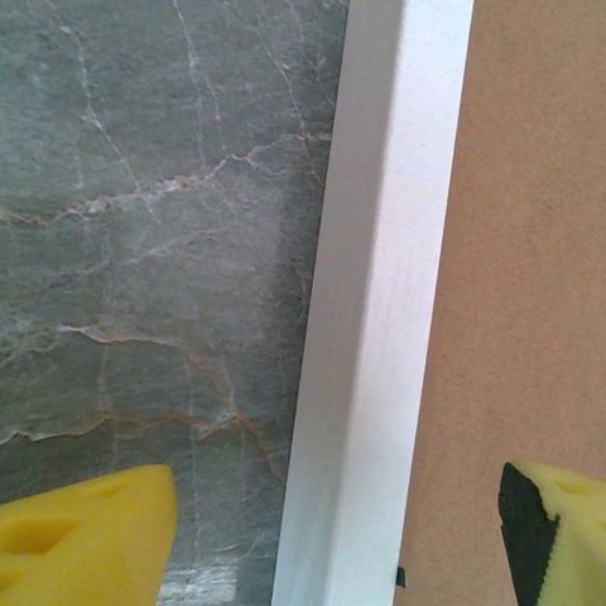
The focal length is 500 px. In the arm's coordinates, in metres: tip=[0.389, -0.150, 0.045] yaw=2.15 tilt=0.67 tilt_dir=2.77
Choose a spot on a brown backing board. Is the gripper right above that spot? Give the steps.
Brown backing board: at (585, 346)
Going straight down, the gripper lands at: (329, 482)
Gap right in the picture ≈ 0.123 m
Gap up in the picture ≈ 0.011 m
Picture right, in the arm's axes = (cos(yaw), sin(yaw)) = (cos(2.15), sin(2.15)) = (-0.547, 0.837)
Picture up, in the arm's axes = (-sin(yaw), cos(yaw)) = (-0.837, -0.547)
Move = gap right × picture right + gap up × picture up = 0.123 × (-0.547, 0.837) + 0.011 × (-0.837, -0.547) = (-0.076, 0.097) m
Target = tip + move = (0.389, -0.150) + (-0.076, 0.097) = (0.313, -0.053) m
Length of the move = √((-0.076)² + 0.097²) = 0.123 m
Lined up (within 0.02 m)? 0.123 ≥ 0.02, so no
